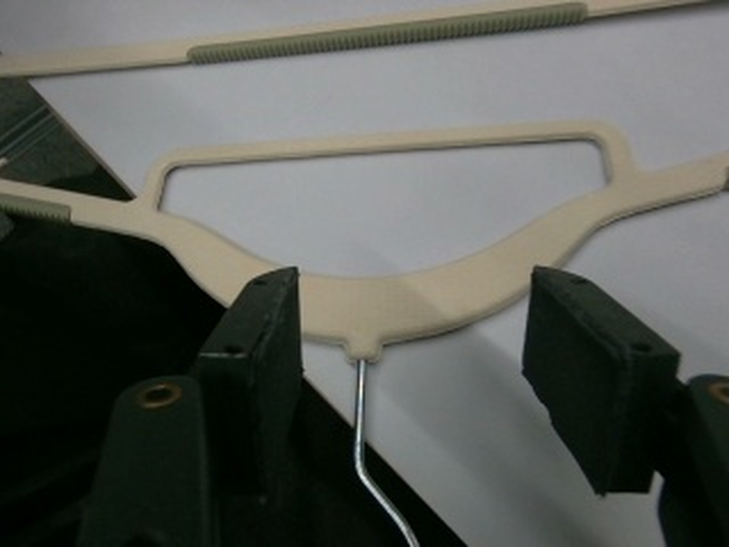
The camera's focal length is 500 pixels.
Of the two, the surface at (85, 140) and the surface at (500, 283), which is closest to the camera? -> The surface at (500, 283)
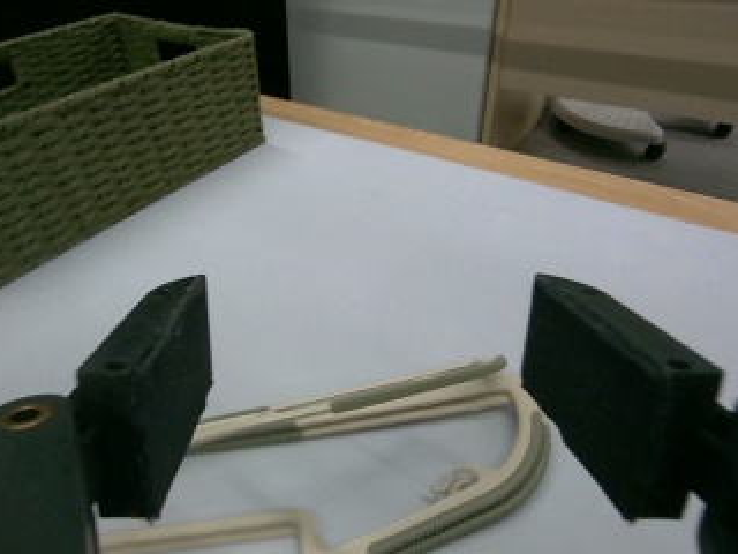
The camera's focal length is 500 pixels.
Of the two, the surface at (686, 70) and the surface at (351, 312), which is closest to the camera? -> The surface at (351, 312)
